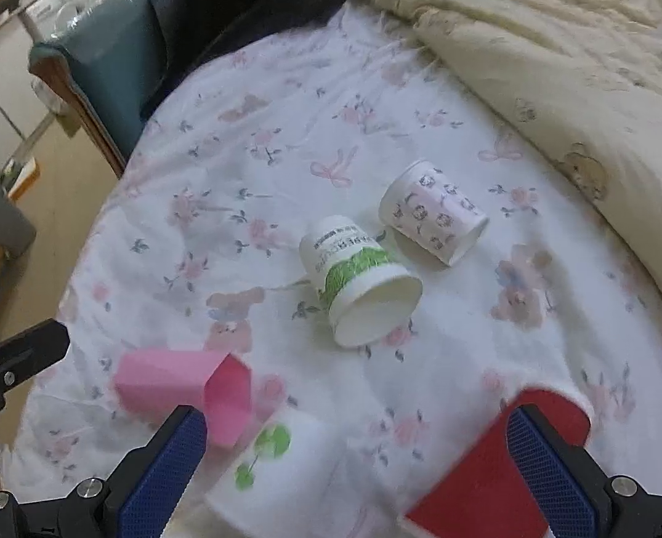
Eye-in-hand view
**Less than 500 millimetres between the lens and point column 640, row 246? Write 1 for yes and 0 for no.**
1

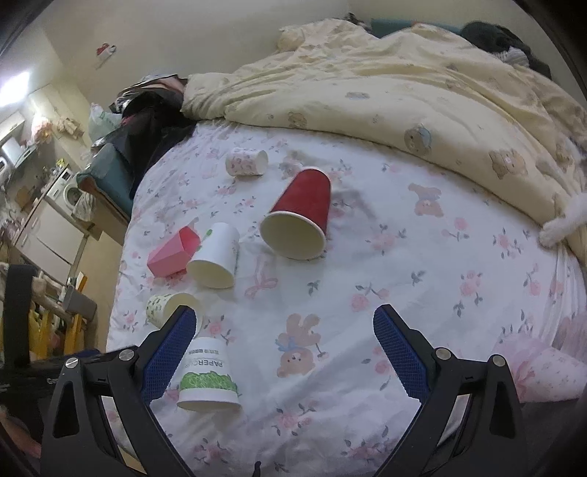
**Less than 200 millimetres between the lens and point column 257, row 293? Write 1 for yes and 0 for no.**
0

